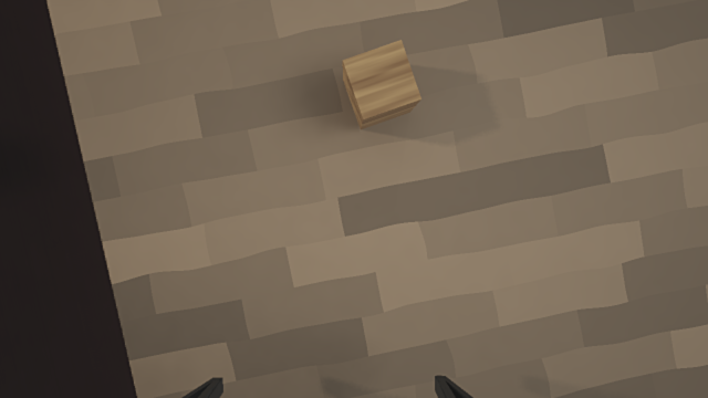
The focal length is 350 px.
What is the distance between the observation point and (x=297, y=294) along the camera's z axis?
18.9cm

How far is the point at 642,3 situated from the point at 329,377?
0.267 metres

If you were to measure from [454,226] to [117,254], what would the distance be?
0.600 ft

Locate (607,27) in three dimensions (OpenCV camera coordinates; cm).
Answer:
(13.9, -9.4, 18.9)

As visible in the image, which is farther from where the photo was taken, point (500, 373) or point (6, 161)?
point (6, 161)

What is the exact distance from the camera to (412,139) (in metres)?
0.188

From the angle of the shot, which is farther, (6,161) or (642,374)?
(6,161)

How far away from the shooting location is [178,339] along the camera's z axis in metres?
0.189

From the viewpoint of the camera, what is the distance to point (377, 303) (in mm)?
191

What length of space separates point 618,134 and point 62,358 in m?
0.750

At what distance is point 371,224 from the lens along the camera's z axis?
0.189 meters

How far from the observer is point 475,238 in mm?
191

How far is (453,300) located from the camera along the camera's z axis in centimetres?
19.2

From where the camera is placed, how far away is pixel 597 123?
0.190m

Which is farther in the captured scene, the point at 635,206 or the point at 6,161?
the point at 6,161

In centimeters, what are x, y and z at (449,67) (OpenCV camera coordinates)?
(5.2, -7.1, 18.7)

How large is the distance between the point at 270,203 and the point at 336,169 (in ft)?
0.133
